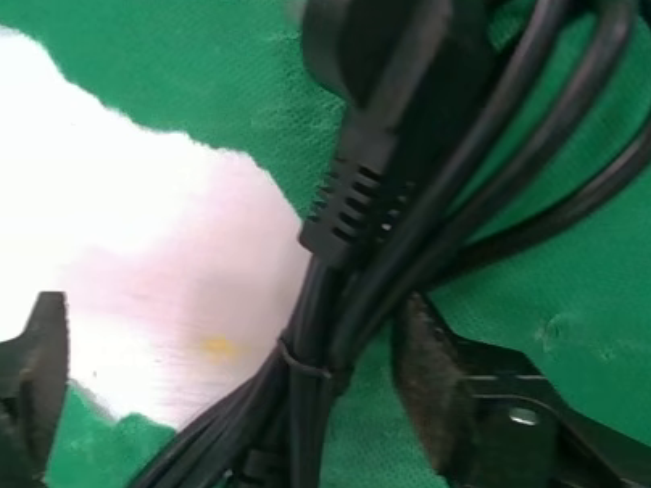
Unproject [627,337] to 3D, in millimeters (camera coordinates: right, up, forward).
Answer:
(66, -21, 170)

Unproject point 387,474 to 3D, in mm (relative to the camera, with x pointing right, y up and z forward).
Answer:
(15, -59, 180)

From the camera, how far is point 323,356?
0.149 metres

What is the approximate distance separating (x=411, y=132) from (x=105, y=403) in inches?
4.35

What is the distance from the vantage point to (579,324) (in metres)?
0.169

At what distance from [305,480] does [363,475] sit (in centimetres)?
3.2

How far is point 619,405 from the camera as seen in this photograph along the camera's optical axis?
17.2cm

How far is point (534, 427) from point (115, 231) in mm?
109

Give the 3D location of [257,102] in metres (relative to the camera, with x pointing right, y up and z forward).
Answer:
(-0.017, 0.033, 0.168)

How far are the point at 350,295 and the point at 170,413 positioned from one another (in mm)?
68

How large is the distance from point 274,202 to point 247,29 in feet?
0.133

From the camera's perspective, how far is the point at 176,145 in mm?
171

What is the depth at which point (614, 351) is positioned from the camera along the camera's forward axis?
0.558 feet

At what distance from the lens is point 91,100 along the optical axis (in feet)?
0.561

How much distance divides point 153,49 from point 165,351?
76 millimetres

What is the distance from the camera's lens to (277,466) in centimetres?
15.5

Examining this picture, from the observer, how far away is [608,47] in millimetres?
137

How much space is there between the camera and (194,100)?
0.555ft

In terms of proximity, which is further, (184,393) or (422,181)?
(184,393)
